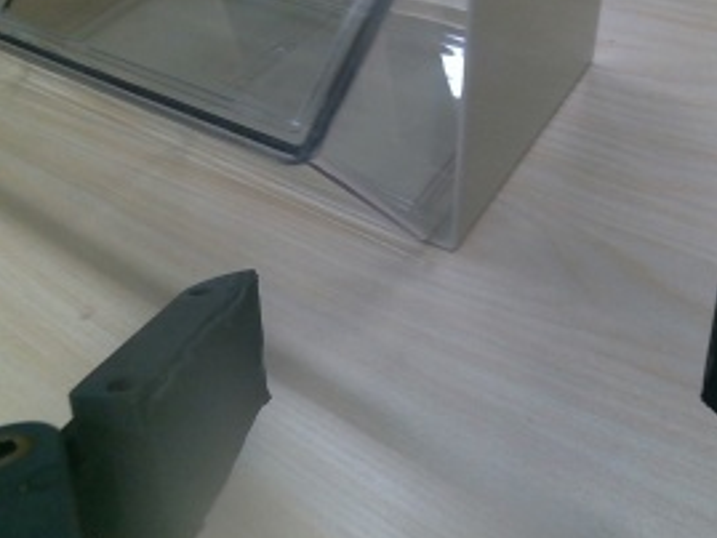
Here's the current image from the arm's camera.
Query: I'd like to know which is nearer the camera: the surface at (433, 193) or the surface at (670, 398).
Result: The surface at (670, 398)
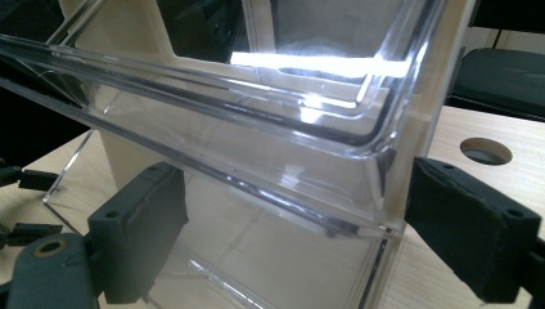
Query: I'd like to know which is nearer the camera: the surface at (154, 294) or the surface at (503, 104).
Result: The surface at (154, 294)
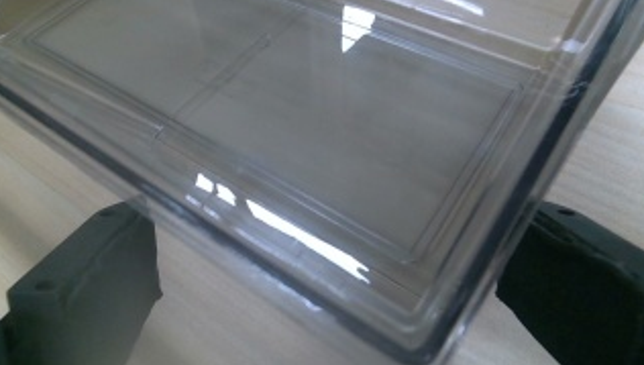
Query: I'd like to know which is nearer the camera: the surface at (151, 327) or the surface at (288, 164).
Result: The surface at (151, 327)
